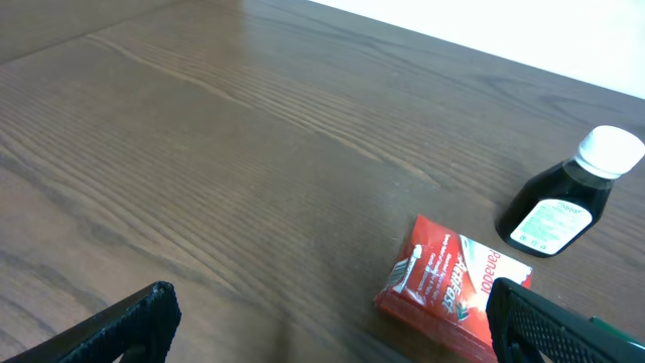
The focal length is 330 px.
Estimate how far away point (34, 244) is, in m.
0.239
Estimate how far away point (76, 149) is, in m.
0.307
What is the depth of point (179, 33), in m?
0.486
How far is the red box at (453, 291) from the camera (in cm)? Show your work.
Actual size: about 7.3 cm
Endpoints: (431, 338), (477, 242)
Size in pixels = sqrt((477 - 431)^2 + (338 - 242)^2) = 106 px
Distance from the camera = focal length * actual size / size in pixels = 330 * 7.3 / 106 = 22.7 cm
